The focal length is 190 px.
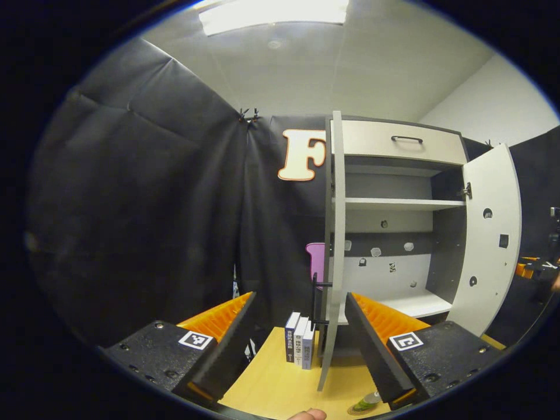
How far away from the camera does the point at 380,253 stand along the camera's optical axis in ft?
2.234

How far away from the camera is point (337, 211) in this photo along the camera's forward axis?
0.888ft

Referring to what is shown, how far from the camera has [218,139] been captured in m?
0.709

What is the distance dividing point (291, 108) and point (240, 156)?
1887 mm

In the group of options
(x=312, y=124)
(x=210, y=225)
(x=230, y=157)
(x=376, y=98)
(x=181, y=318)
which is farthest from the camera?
(x=376, y=98)

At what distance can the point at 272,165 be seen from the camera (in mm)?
899

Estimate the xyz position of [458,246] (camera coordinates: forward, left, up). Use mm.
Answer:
(413, -613, -145)

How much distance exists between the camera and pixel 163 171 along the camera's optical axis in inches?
17.78

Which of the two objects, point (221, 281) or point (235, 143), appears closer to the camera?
point (221, 281)

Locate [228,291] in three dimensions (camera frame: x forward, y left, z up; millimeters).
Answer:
(705, 230, -388)

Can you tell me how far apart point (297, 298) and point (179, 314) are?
57.4 centimetres

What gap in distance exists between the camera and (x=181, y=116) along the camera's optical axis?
0.486 metres

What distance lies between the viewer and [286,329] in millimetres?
530

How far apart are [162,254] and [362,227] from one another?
2.403 feet

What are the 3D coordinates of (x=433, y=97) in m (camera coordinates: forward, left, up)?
(1.236, -1.748, 1.579)

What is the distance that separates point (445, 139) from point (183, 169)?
2.984 feet

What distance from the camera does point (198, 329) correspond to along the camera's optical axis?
0.082 meters

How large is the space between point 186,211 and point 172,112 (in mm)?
369

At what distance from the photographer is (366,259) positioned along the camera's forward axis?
693mm

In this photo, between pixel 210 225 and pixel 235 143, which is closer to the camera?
pixel 210 225

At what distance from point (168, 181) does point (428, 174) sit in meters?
0.965

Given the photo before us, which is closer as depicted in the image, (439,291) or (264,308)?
(439,291)

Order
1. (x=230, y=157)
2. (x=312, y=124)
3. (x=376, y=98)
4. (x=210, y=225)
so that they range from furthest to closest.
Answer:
(x=376, y=98)
(x=312, y=124)
(x=230, y=157)
(x=210, y=225)
